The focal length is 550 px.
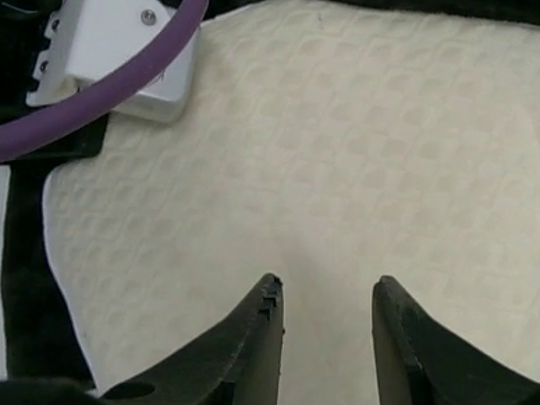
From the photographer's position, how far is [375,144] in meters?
0.23

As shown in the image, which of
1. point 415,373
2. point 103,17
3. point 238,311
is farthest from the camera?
point 103,17

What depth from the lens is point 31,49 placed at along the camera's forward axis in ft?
0.79

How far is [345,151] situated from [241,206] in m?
0.05

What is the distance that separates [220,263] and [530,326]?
5.17 inches

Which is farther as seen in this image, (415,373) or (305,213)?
(305,213)

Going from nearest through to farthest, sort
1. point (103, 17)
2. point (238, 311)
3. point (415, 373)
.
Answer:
point (415, 373), point (238, 311), point (103, 17)

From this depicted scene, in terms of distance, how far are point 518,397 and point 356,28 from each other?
200mm

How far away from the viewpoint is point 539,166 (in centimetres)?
22.1

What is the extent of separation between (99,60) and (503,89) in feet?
0.54

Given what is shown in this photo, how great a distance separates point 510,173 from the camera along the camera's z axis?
0.22m

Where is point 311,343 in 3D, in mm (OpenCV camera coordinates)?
(17, 57, 223)

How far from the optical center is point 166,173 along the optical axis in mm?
242

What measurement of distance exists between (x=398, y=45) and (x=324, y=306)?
0.383 feet

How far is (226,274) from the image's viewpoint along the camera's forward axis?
0.23m

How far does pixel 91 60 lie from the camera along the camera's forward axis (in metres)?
0.21

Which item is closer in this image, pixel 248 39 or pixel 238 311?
pixel 238 311

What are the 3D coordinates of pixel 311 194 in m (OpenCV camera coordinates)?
(0.018, -0.004, 0.232)

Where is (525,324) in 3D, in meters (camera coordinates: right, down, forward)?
(0.105, 0.050, 0.214)

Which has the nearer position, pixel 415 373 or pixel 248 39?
pixel 415 373

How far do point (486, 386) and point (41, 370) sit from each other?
1.011 ft

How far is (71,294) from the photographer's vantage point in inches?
9.69

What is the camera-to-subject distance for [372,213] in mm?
227
